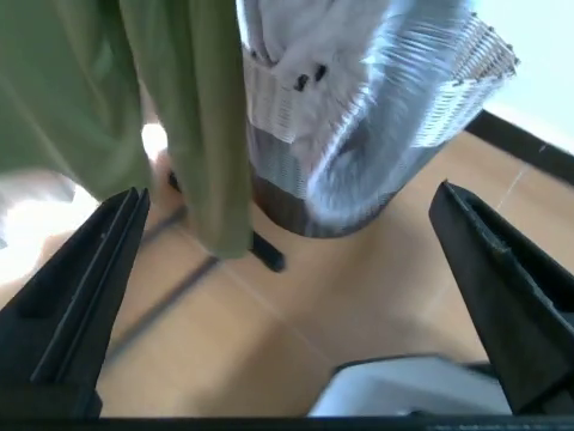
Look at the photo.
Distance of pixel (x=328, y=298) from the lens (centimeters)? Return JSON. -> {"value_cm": 88.0}
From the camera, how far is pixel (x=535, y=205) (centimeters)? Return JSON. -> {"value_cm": 107.6}
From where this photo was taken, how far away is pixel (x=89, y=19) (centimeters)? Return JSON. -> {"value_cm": 32.1}
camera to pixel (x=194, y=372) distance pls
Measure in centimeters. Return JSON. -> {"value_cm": 75.8}
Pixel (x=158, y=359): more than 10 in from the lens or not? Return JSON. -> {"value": true}
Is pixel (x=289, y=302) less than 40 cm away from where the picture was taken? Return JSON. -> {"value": false}
